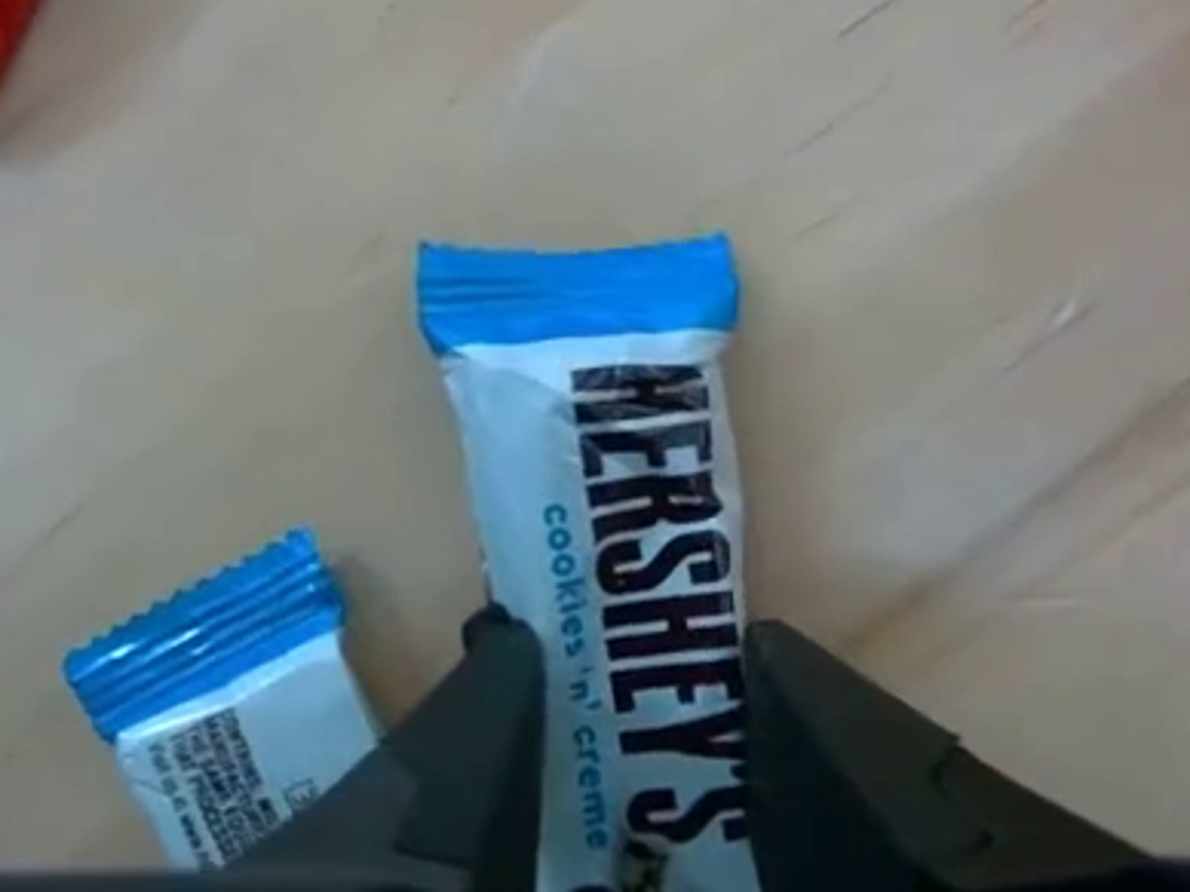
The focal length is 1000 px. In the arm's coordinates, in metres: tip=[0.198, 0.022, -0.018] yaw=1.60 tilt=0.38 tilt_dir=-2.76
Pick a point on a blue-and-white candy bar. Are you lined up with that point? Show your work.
Blue-and-white candy bar: at (593, 418)
Where the gripper would land: (634, 663)
Error right in the image ≈ -0.003 m
Error up in the image ≈ 0.026 m
Image right, in the arm's axes = (cos(yaw), sin(yaw)) = (cos(1.60), sin(1.60)) = (-0.029, 1.000)
Image up, in the arm's axes = (-sin(yaw), cos(yaw)) = (-1.000, -0.029)
Move = error right · image right + error up · image up = -0.003 · (-0.029, 1.000) + 0.026 · (-1.000, -0.029) = (-0.026, -0.004) m
Target = tip + move = (0.198, 0.022) + (-0.026, -0.004) = (0.172, 0.018) m
Length of the move = √((-0.026)² + (-0.004)²) = 0.026 m
Lined up (within 0.02 m)? 0.026 ≥ 0.02, so no
